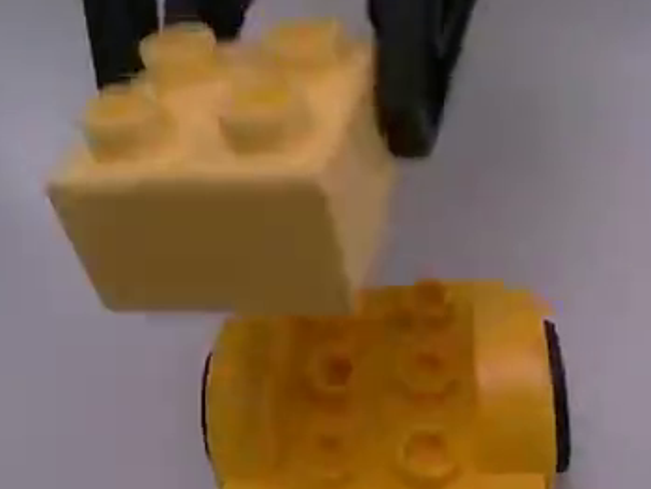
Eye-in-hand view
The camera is 127 mm above the tabletop.
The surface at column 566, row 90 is 0 mm above the tabletop.
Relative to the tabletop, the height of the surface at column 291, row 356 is 31 mm.
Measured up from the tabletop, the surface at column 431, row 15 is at 83 mm.
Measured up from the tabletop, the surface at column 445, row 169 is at 0 mm.
